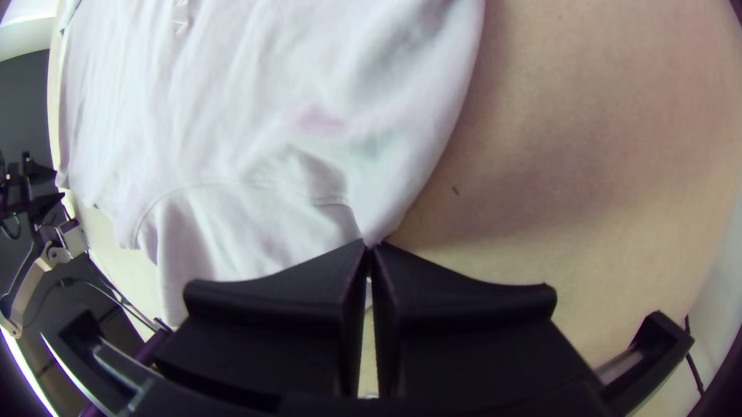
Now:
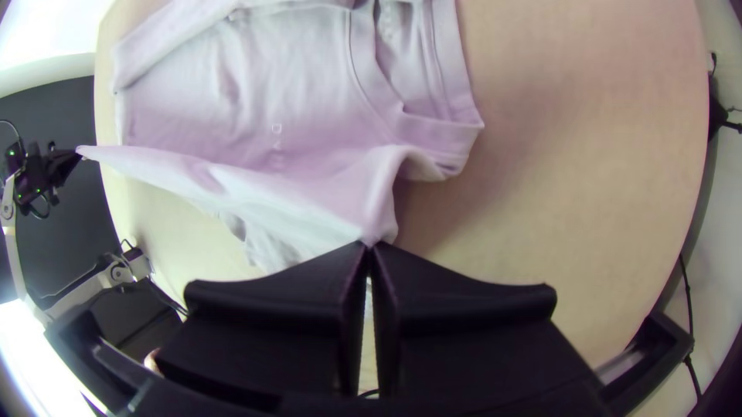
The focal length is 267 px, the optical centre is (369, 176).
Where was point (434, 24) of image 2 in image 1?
out of view
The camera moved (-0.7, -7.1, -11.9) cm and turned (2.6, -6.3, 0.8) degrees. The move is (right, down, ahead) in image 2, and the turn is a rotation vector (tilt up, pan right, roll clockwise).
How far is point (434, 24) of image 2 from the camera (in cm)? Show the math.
Same point in image 1: out of view, so can't triangulate
Depth by eye ≈ 16.0 cm
